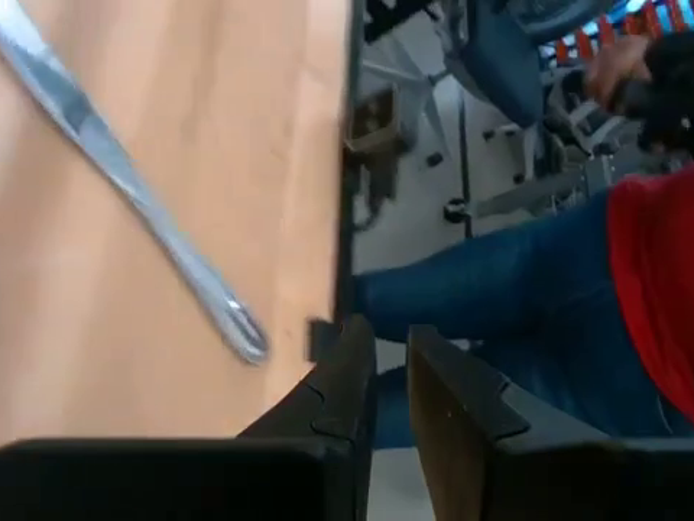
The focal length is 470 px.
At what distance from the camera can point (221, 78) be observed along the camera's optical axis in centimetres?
28.3

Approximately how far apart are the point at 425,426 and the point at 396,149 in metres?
0.27

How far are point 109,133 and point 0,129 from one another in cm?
4.3

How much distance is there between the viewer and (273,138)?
305mm

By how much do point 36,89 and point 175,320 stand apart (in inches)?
4.59

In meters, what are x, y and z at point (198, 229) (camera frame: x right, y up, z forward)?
(-0.078, 0.016, 0.247)

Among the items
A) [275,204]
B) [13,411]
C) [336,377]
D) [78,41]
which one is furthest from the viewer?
[275,204]

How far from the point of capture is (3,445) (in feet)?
0.54

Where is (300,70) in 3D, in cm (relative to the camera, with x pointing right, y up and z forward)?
(-3.4, 13.8, 34.0)

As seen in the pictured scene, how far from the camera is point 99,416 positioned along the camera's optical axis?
190 millimetres

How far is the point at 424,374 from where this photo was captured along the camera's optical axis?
0.286ft

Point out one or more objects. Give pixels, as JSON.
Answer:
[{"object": "person", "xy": [687, 290]}]

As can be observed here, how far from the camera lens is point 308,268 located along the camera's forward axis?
30.2cm

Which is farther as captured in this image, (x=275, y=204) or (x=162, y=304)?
(x=275, y=204)

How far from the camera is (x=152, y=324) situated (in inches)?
8.52

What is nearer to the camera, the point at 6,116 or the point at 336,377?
the point at 336,377

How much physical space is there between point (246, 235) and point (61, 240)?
9.8 centimetres

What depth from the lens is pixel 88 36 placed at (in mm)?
224
